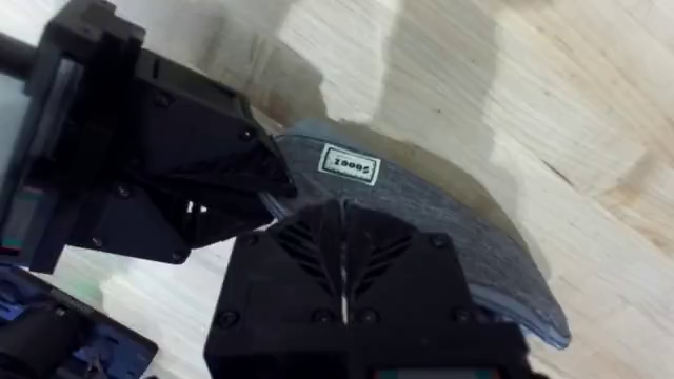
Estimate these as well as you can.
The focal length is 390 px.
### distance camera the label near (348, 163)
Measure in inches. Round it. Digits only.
9

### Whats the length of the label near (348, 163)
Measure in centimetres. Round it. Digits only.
4

